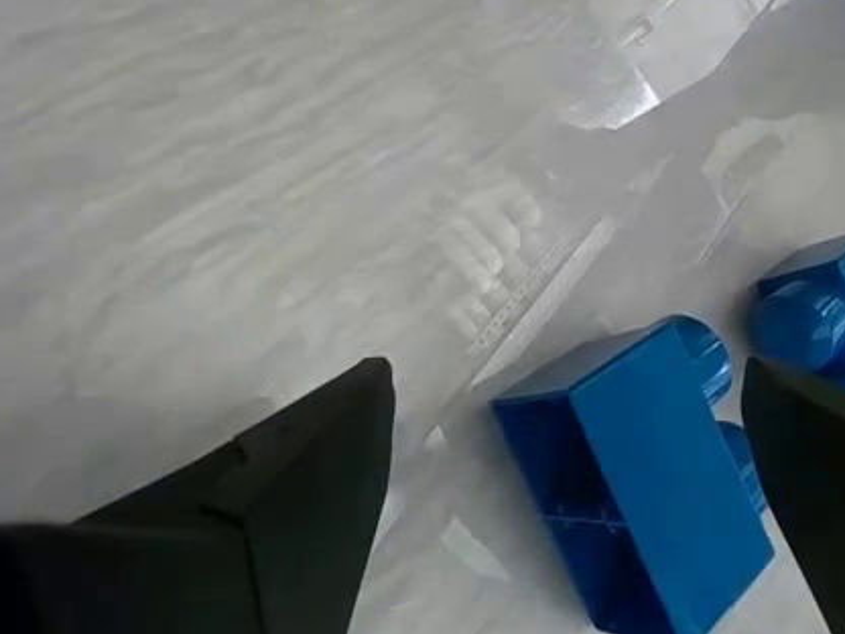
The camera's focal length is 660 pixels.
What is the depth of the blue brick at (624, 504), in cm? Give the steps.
True size ≈ 4.7 cm
Edge pixels: (555, 538), (731, 453)
Apparent size = √((731 - 555)² + (538 - 453)²) = 195 px
Depth = focal length · true size / apparent size = 660 · 4.7 / 195 = 15.9 cm
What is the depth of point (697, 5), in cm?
25.3
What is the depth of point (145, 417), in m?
0.12
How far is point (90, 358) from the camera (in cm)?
11.9
